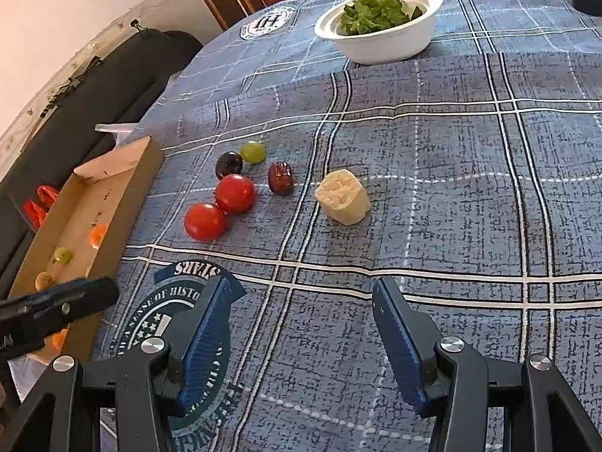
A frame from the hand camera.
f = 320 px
1. Relative to the tomatoes, is the tray near (97, 201) closer to or farther from the camera?
farther
2. Which horizontal direction does the chunk take toward the tomatoes in this image, right or left?
left
3. When the tray near (97, 201) is moved to the chunk, does it go right or left in the photo?
right
4. Is the chunk wider than a width of 1.9 centimetres? (Y/N)
Y
5. Which way, closer to the camera or farther from it, must the chunk be carried to arrive at the tray near (97, 201)?
farther
